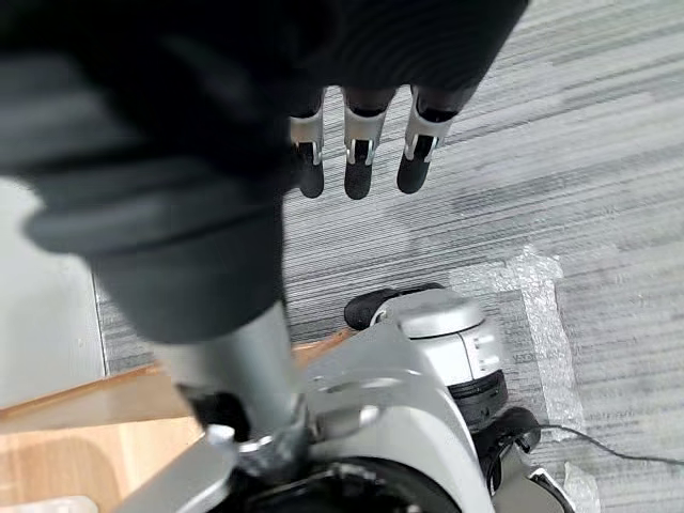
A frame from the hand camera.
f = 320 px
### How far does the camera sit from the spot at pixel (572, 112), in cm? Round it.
Roughly 56 cm.

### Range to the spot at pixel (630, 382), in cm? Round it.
About 53 cm from the camera.

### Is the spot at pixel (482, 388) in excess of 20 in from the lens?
Nope.

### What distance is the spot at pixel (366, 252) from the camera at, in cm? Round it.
61 cm or so.

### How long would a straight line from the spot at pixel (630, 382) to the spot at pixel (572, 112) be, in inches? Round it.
They're about 18 in apart.

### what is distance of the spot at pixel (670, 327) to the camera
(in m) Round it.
0.52 m from the camera.

